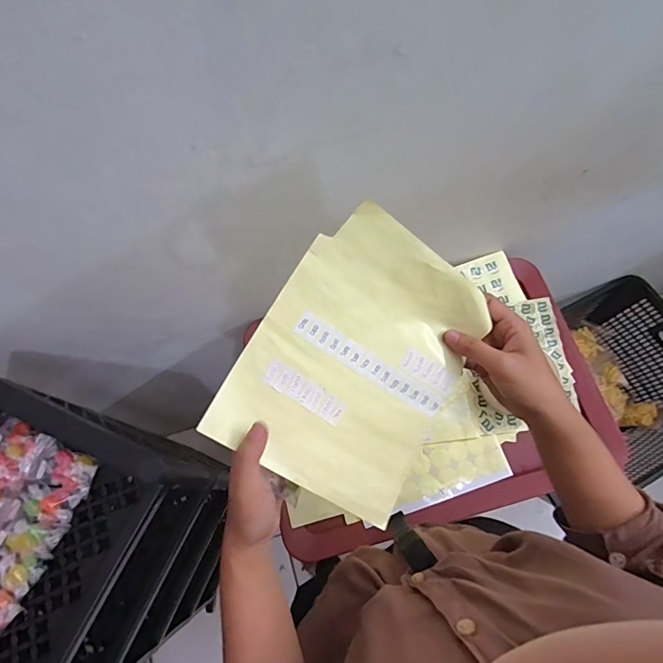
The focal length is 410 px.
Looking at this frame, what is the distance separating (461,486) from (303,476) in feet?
1.291

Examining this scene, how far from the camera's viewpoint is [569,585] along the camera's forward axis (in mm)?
253

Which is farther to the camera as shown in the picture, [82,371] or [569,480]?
[82,371]

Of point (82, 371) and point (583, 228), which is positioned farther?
point (583, 228)

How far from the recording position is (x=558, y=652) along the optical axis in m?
0.155

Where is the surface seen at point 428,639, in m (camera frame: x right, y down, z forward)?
(0.060, 0.189, 0.254)

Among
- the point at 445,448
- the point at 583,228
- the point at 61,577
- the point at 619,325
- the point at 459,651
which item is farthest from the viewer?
the point at 619,325

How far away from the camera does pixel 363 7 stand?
582mm

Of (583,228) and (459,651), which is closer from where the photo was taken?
(459,651)

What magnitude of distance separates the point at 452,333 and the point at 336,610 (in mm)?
301

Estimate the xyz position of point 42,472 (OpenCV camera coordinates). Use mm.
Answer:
(-325, 158, 467)

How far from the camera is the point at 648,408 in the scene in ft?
4.112

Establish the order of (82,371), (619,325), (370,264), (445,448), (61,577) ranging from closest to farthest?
1. (370,264)
2. (61,577)
3. (445,448)
4. (82,371)
5. (619,325)

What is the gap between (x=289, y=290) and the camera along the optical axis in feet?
1.011

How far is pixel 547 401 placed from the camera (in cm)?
32.1

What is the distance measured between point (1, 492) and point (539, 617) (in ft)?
1.764

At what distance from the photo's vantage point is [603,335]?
1.306 metres

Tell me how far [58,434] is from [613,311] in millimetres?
1403

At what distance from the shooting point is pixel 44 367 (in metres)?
0.679

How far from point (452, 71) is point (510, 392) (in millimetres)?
505

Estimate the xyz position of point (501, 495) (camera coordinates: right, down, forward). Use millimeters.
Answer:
(246, 237, 600)

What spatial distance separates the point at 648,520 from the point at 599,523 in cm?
3.6

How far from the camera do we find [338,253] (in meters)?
0.315
